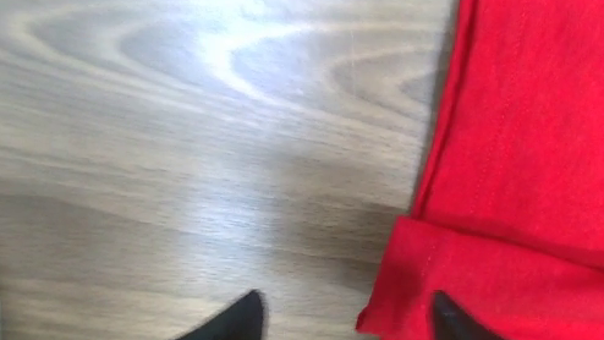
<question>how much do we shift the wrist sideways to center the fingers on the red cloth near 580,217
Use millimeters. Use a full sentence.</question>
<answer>For the fingers to line up with the red cloth near 580,217, the hand should shift 86 mm to the right.</answer>
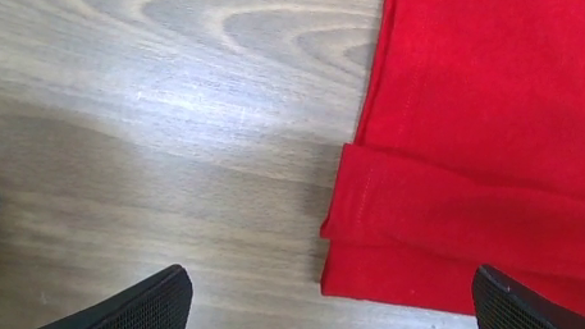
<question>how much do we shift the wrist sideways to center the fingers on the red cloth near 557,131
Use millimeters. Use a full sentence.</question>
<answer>For the fingers to line up with the red cloth near 557,131, the hand should shift 115 mm to the right.</answer>
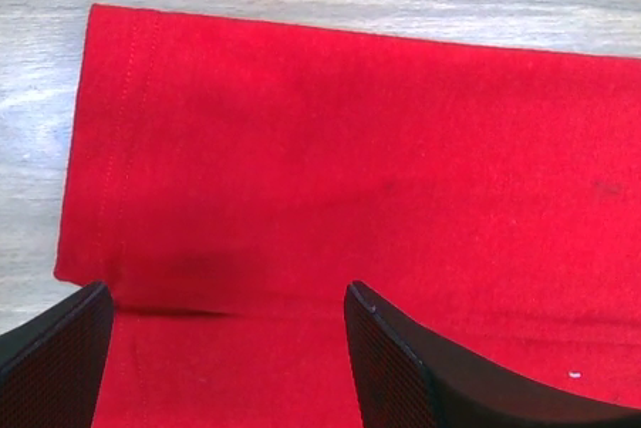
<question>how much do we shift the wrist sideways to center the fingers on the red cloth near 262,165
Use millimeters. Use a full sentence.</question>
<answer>For the fingers to line up with the red cloth near 262,165, the hand should shift 11 mm to the right.</answer>
